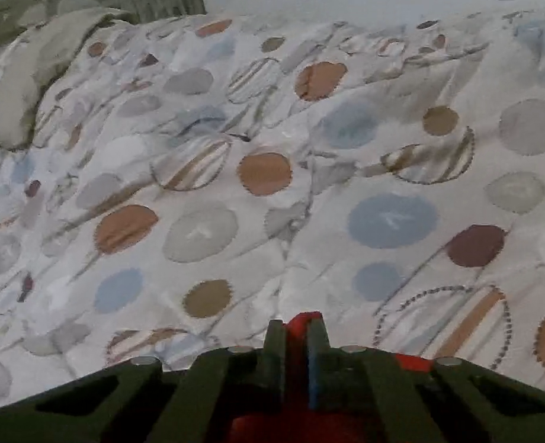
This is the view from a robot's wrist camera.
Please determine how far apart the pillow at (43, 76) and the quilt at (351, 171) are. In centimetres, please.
66.2 cm
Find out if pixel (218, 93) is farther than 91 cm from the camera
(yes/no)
no
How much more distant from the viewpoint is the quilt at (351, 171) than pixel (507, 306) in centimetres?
16.5 cm
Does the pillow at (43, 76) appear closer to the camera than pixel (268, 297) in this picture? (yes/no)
no
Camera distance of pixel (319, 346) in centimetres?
10.8 cm
